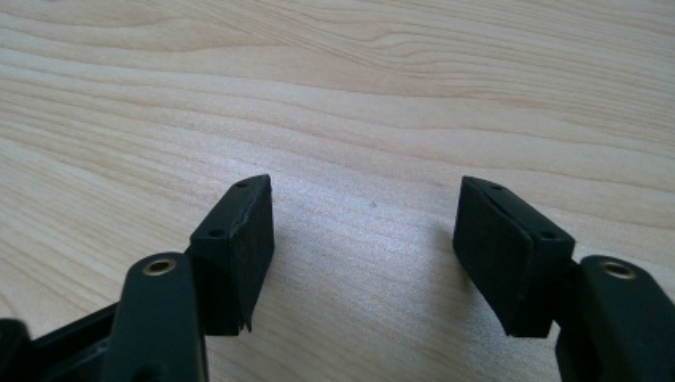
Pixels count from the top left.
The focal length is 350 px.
Q1. What's the depth to pixel <444, 40>?
A1. 0.154 m

Q2. Tell which is farther away: pixel <548, 261> or pixel <500, 161>.
A2. pixel <500, 161>

Q3. What depth would a depth sensor at the camera report for pixel <366, 301>?
A3. 0.098 m

Q4. How far does the camera sit from pixel <214, 131>?
A4. 0.128 m

